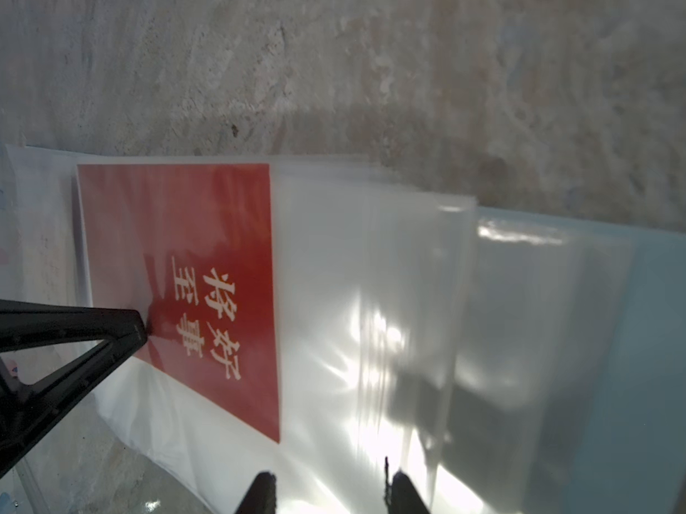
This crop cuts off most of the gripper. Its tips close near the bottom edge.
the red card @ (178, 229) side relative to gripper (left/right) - Left
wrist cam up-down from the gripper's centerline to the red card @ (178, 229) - Up: 3.4 cm
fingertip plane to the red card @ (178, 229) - 8.9 cm
